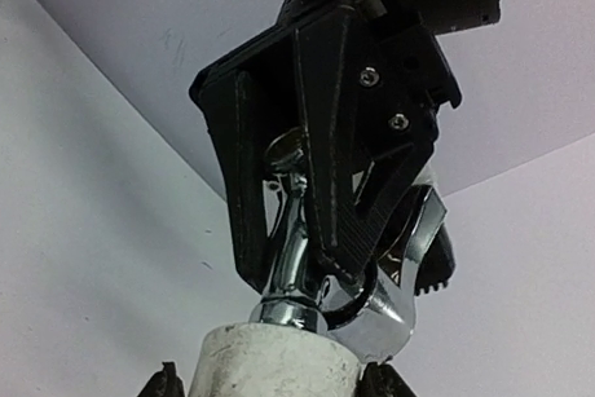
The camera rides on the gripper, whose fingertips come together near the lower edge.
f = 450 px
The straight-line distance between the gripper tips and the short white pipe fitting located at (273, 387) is 0.021m.
